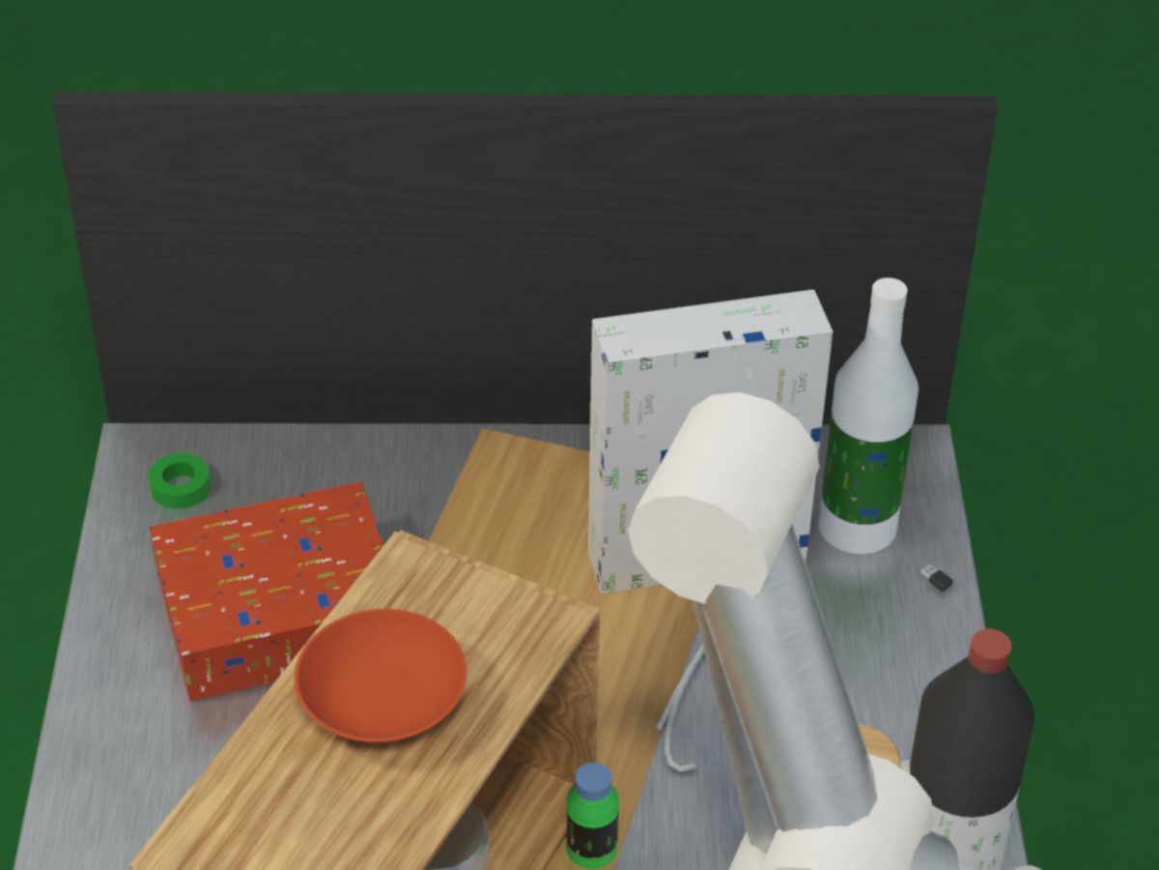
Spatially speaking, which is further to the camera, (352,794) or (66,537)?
(66,537)

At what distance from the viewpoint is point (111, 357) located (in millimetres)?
2361

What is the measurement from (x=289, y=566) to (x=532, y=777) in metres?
0.302

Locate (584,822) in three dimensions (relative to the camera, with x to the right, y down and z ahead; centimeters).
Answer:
(0.4, 32.0, 190.9)

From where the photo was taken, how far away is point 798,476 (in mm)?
1521

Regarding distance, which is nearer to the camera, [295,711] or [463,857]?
[295,711]

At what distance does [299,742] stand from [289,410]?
723 mm

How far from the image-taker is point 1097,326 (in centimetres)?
355.4

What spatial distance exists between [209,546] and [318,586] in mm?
115

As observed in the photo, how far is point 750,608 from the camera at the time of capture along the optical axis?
59.41 inches

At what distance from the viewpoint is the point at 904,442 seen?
213.3 cm

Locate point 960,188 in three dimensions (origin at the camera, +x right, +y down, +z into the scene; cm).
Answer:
(36.6, -23.6, 221.9)

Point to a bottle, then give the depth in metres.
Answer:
[592, 818], 1.905 metres

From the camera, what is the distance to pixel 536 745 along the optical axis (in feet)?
6.556

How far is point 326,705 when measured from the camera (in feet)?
5.779

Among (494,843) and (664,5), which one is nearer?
(494,843)

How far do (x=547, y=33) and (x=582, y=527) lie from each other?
6.671 feet

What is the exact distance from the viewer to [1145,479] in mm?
3315
